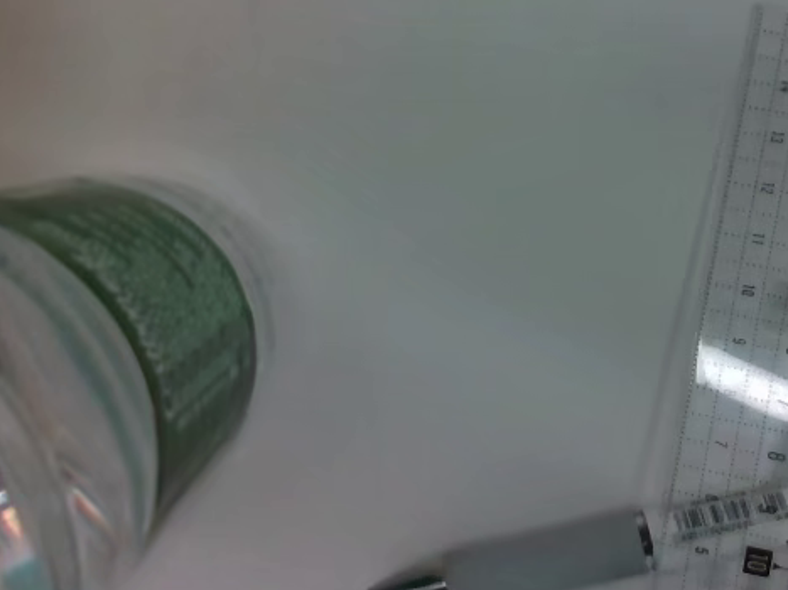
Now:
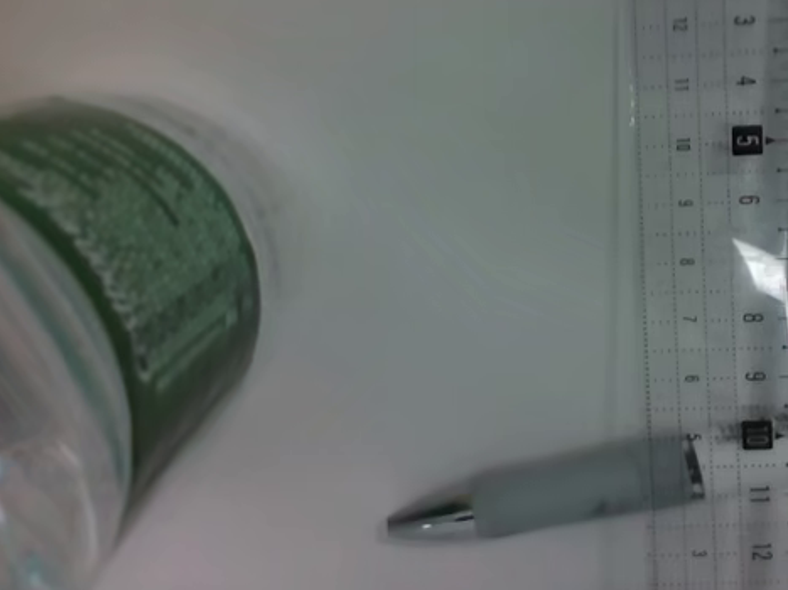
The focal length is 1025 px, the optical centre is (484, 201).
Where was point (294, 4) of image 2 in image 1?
[293, 98]
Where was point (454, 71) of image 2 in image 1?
[432, 160]
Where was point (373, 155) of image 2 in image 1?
[358, 233]
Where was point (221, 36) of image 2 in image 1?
[227, 125]
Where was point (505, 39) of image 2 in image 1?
[477, 133]
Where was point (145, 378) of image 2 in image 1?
[169, 416]
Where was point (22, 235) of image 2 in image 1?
[76, 291]
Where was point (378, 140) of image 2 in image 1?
[363, 219]
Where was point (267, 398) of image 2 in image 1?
[254, 453]
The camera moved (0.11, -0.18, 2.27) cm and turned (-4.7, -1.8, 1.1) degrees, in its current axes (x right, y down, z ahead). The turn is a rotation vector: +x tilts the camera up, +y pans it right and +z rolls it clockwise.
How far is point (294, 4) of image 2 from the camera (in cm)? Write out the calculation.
Same point in image 1: (293, 98)
Lens distortion: small
With the camera's turn undone = (293, 98) rotated by (4.7, 1.8, -1.1) degrees = (321, 16)
Shift in x = 321 - 294 = 27 px
Pixels from centre = 321 - 484 = -163 px
Depth = (focal length · move right - pixels from centre · move ahead) / shift = (1025 · 0.11 - (-163) · 2.27) / 27 = (112.75 - (-370.01)) / 27 = 482.76 / 27 = 17.9 cm
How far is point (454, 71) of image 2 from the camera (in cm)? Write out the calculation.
Same point in image 1: (432, 160)
Lens distortion: small
With the camera's turn undone = (432, 160) rotated by (4.7, 1.8, -1.1) degrees = (462, 76)
Shift in x = 462 - 454 = 8 px, too small to triangulate
Depth by eye ≈ 17.6 cm
